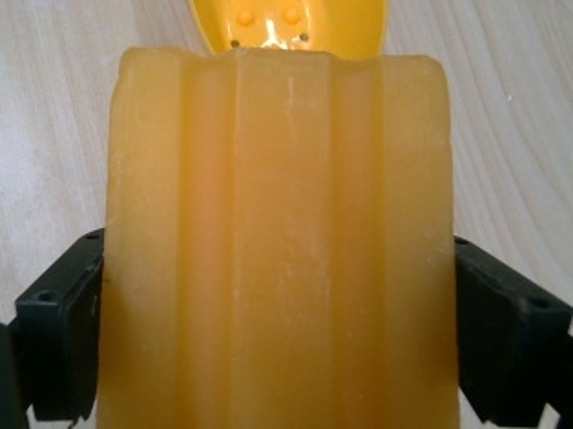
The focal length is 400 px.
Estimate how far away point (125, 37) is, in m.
0.198
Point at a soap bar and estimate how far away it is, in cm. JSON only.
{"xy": [280, 305], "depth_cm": 7.3}
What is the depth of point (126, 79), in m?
0.080
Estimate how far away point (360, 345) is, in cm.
7.4
